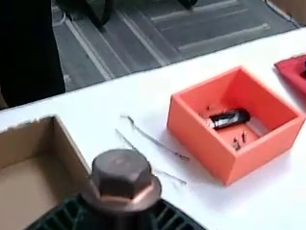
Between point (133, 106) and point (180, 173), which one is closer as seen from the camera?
point (180, 173)

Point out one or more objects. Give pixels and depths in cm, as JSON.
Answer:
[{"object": "copper-coloured bolt", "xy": [120, 184], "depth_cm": 11.9}]

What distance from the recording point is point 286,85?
550mm

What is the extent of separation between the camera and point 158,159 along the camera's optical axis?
1.475 ft

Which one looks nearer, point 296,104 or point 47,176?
point 47,176

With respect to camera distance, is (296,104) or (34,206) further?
(296,104)

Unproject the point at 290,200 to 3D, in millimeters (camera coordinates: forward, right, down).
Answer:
(429, 134, 84)

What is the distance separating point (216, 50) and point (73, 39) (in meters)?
0.536

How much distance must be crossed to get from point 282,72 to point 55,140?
298mm

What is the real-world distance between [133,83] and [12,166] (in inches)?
7.05

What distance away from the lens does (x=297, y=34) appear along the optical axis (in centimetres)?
62.9

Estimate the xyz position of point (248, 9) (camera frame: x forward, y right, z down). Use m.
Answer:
(1.858, 0.402, -0.440)

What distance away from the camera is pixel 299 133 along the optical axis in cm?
49.6

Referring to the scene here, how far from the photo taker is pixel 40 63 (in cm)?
85.6

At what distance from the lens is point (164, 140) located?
46.8 cm

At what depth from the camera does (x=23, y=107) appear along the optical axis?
1.595 feet

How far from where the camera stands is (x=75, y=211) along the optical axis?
118 mm

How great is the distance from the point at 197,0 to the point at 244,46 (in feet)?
4.374
